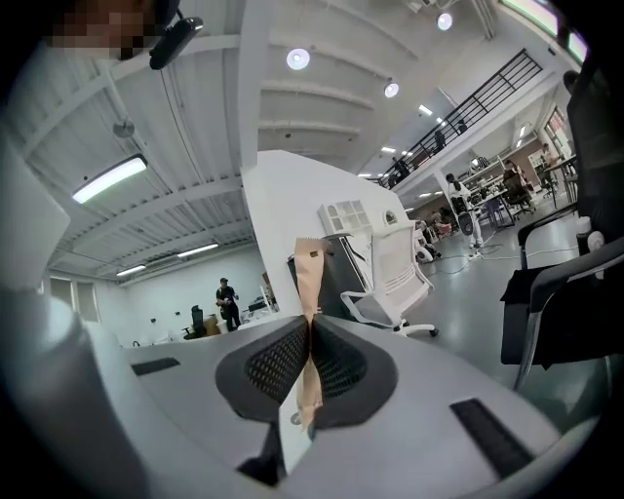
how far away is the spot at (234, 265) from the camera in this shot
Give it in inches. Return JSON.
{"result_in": 174.3}
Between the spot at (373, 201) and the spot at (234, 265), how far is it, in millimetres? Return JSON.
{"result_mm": 4520}
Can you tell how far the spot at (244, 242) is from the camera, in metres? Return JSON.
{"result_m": 4.760}
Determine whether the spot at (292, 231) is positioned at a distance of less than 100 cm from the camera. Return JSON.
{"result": false}
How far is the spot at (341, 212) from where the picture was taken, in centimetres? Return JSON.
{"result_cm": 283.0}
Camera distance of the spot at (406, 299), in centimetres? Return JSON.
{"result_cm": 75.2}
